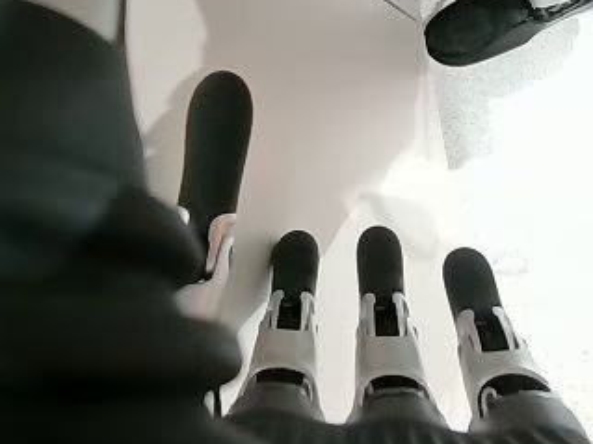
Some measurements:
Q: Is distance camera to the spot at (567, 12) smaller than 20 cm? Answer yes or no.
A: No.
Q: Which has the larger depth value, the spot at (404, 82) or the spot at (309, 73)?
A: My answer is the spot at (404, 82).
Q: What is the depth value of the spot at (409, 78)?
A: 42.8 cm.
Q: How far is the spot at (553, 103) from me, looking through this camera?
A: Somewhere near 54.7 cm.
Q: What depth does the camera see the spot at (569, 162) at?
A: Somewhere near 55.4 cm.
Q: What's the depth to the spot at (480, 6)?
A: The depth is 50.5 cm.
